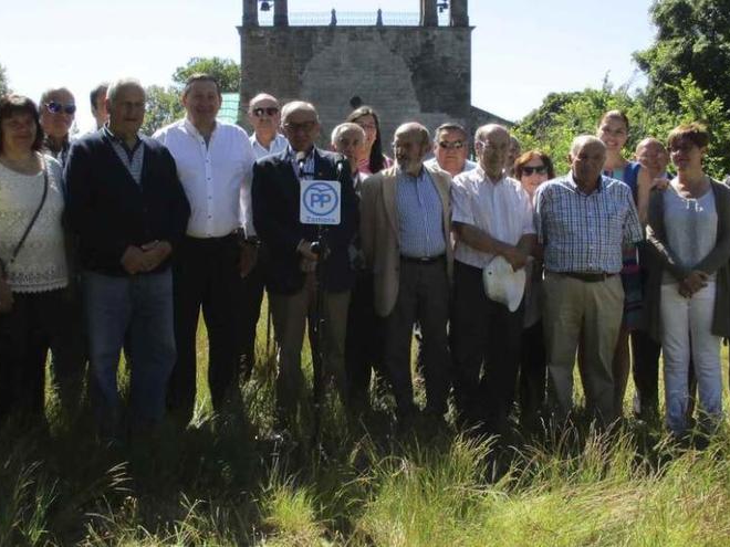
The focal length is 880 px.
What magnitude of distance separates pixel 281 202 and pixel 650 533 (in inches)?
118

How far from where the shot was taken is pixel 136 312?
5.39 metres

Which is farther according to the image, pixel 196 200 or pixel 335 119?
pixel 335 119

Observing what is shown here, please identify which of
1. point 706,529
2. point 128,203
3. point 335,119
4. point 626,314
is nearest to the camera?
point 706,529

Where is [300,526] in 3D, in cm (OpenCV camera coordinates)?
(-32, 124, 434)

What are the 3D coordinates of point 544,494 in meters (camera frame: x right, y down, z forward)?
(0.94, 1.15, 4.58)

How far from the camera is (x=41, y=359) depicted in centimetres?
550

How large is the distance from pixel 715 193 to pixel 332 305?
2.65 meters

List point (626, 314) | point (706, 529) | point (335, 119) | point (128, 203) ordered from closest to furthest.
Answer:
point (706, 529)
point (128, 203)
point (626, 314)
point (335, 119)

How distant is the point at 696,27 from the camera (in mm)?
29338

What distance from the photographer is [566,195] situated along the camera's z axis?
5800mm

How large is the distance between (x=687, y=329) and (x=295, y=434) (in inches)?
107

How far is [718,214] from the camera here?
5742 mm

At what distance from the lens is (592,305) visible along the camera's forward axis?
581 cm

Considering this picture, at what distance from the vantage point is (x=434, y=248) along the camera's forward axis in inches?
236

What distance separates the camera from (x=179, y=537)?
408 centimetres

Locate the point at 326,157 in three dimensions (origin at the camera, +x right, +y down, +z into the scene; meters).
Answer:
(-0.24, -0.74, 5.62)

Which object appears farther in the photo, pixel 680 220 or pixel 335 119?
pixel 335 119

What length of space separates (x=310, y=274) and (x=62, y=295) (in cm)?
151

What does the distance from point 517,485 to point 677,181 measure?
8.36 ft

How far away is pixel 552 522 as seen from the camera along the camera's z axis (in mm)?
4168

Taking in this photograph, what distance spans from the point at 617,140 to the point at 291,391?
3.06 meters

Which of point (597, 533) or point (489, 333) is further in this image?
point (489, 333)
